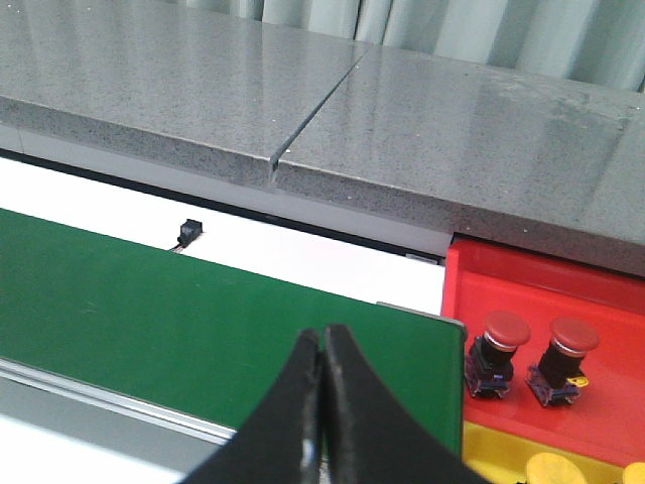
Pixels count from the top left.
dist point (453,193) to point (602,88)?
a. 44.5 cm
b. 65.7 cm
b
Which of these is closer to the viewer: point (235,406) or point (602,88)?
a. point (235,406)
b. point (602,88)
a
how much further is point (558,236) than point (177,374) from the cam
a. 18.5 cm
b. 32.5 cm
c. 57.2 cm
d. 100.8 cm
a
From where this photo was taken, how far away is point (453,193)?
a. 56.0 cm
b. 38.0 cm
a
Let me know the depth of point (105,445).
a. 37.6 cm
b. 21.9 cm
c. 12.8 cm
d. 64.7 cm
a
